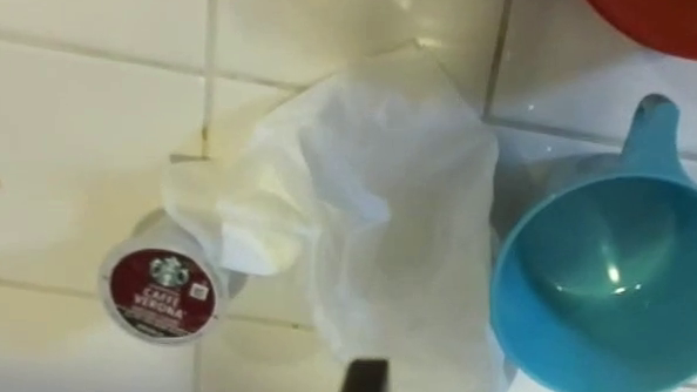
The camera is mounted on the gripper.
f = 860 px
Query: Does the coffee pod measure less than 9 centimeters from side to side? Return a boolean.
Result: true
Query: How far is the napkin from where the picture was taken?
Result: ~37.1 centimeters
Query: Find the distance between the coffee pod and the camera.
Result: ~33.6 centimeters
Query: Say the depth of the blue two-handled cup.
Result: ~37.2 centimeters
